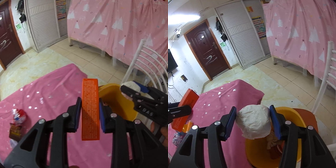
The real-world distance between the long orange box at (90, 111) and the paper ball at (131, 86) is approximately 13.8 cm.
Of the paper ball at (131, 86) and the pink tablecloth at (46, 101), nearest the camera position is the paper ball.
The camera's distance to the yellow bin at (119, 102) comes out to 45.2 cm.
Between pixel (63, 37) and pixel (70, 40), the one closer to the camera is pixel (70, 40).
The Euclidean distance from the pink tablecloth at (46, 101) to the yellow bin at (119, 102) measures 40.7 cm.
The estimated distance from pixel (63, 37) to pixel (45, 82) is 231.5 cm.
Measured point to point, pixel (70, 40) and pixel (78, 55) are 48.7 cm apart.
